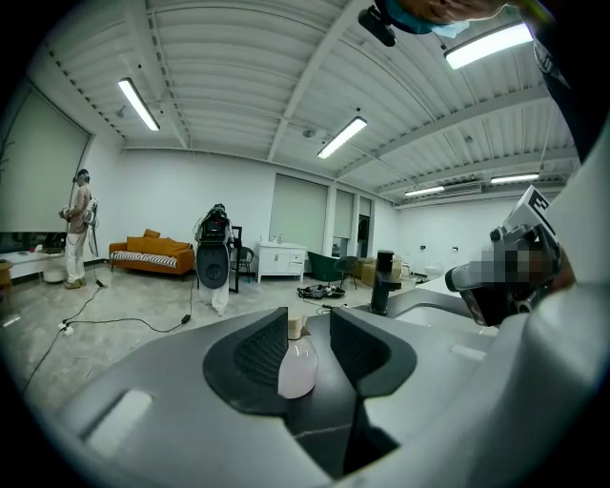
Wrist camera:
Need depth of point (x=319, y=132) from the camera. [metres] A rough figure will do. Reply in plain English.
In camera coordinates, point (x=319, y=132) has a depth of 1.87m.
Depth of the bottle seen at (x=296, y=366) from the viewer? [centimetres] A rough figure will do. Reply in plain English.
Along the camera's viewing axis, the bottle seen at (x=296, y=366) is 13cm out.
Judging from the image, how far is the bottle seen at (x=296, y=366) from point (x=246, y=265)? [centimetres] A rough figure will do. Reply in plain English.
Taking depth into account, the bottle seen at (x=296, y=366) and point (x=246, y=265) are 296cm apart.
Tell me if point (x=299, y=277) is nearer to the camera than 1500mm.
No.
